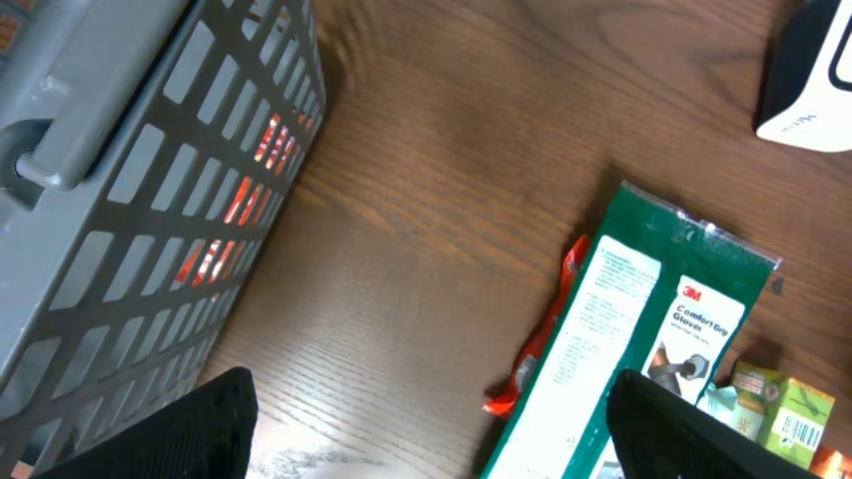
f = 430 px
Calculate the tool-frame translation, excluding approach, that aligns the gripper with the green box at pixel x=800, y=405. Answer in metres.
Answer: 0.278 metres right, 0.180 metres down
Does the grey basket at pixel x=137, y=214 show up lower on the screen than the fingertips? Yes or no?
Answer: no
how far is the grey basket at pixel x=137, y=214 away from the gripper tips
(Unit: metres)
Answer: 0.116 metres
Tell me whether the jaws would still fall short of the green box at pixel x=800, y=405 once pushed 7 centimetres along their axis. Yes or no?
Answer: yes
